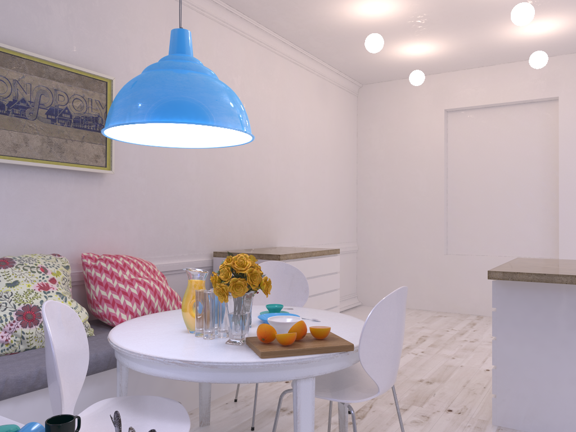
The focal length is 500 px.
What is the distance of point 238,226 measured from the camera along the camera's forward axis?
4.48 meters

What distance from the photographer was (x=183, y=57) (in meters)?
1.83

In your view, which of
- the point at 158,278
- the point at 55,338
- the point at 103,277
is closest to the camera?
the point at 55,338

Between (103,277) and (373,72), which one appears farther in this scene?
(373,72)

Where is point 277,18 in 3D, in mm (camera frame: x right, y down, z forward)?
(-94, -1787, 4522)

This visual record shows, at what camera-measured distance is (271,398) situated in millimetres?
3080

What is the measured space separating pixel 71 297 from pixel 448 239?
4.75 metres

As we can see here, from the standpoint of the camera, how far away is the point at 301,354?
1.72 m

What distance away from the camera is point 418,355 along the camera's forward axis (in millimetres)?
4102

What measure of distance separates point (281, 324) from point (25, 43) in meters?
2.16

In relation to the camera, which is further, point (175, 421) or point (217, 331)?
point (217, 331)

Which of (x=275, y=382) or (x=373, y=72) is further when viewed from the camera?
(x=373, y=72)

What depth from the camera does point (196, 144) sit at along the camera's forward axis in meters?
2.17

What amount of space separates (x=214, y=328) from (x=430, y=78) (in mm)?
5180

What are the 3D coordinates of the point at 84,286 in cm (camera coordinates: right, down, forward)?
(-127, 44, 313)

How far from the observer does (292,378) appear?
5.58 ft

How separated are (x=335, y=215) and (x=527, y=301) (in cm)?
363

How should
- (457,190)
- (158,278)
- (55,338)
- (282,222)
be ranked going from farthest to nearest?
(457,190) > (282,222) > (158,278) > (55,338)

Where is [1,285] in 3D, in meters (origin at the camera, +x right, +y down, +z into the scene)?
(-1.36, 0.33, 2.37)

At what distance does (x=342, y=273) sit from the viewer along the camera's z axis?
6.32m

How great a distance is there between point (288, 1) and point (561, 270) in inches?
117

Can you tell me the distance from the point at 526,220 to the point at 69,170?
490 centimetres

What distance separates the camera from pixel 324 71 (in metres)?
5.87
